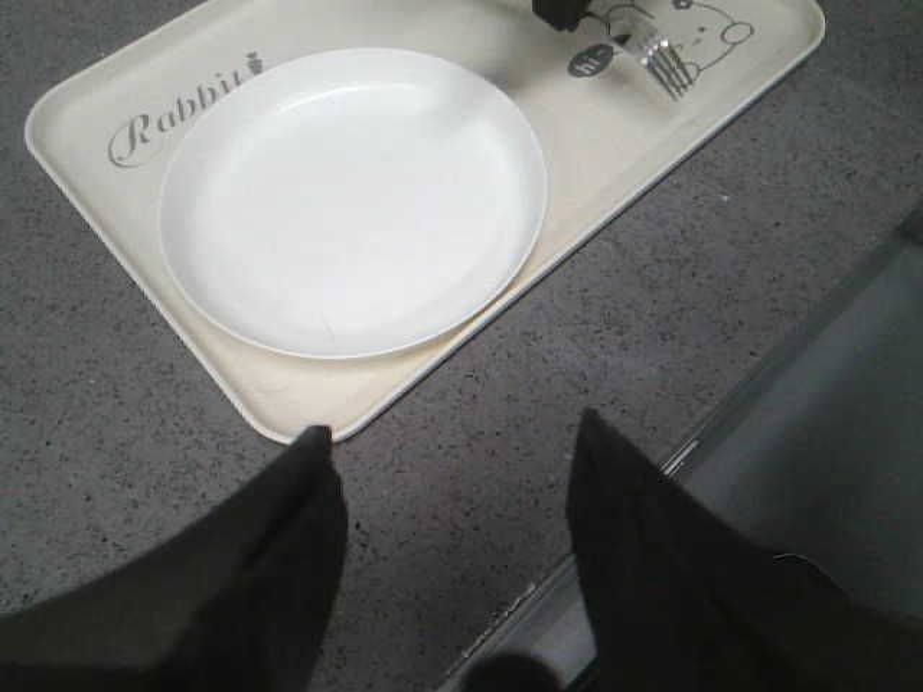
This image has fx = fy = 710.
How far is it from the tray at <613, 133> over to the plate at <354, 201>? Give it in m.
Looks like 0.139 metres.
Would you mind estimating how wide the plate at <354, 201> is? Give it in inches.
Close to 7.2 inches.
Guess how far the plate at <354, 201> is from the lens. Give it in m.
Its depth is about 0.353 metres.
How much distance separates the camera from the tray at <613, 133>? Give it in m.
The depth is 0.369 metres.
